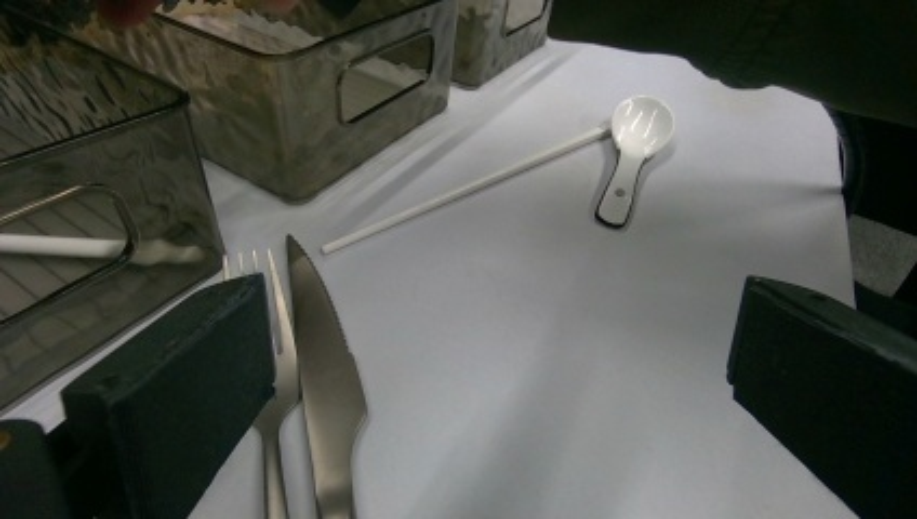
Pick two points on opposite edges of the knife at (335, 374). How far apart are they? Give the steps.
Physical size ≈ 2.0 cm
Opposite edges: (302, 379), (358, 372)
Apparent size = sqrt((358 - 302)^2 + (379 - 372)^2) = 56 px
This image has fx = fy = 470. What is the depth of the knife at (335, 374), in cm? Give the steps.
Depth = focal length * physical size / apparent size = 470 * 2.0 / 56 = 16.8 cm
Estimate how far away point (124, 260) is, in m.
0.163
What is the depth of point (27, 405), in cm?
15.4
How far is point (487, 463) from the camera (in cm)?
16.0
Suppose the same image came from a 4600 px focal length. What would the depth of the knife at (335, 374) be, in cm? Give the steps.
Depth = focal length * physical size / apparent size = 4600 * 2.0 / 56 = 164.3 cm
